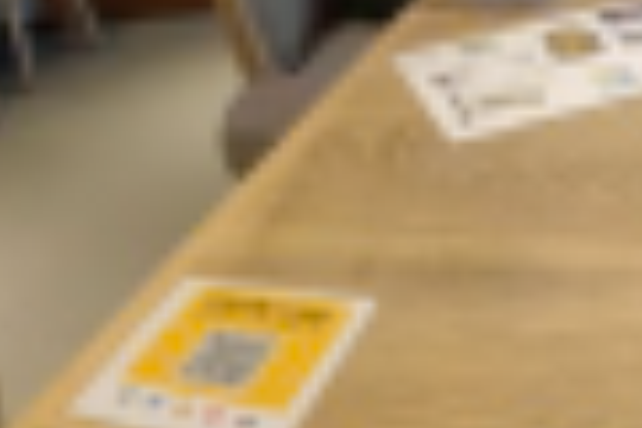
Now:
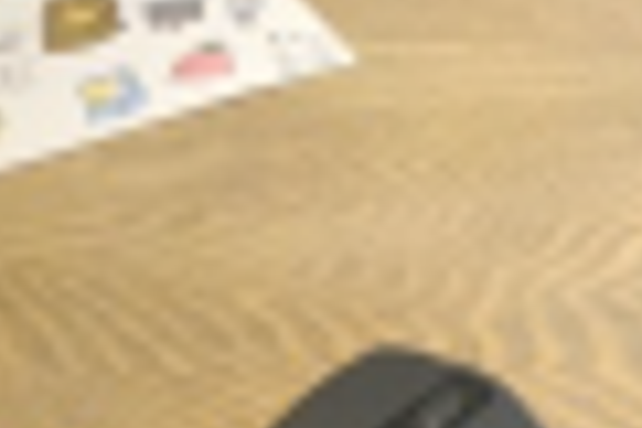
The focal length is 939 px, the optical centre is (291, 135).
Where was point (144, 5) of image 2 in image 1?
[615, 34]
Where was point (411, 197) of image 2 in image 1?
out of view
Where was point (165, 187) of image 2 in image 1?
out of view
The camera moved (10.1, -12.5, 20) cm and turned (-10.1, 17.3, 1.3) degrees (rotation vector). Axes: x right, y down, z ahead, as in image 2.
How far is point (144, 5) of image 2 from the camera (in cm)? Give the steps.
In image 1: (615, 34)
Lens distortion: too large to triangulate
Estimated depth: about 45.3 cm
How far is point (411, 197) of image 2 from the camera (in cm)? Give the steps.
In image 1: out of view, so can't triangulate
Estimated depth: about 32.5 cm
